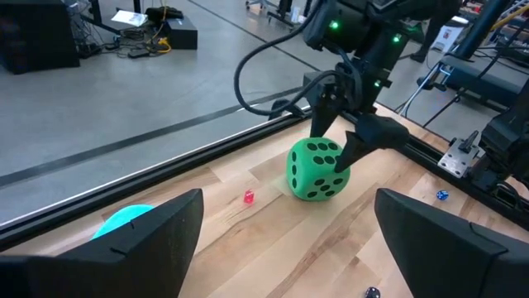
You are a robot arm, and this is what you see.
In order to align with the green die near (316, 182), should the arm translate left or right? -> Right
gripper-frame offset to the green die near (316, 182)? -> Right 0.065 m, then down 0.129 m, then forward 0.274 m
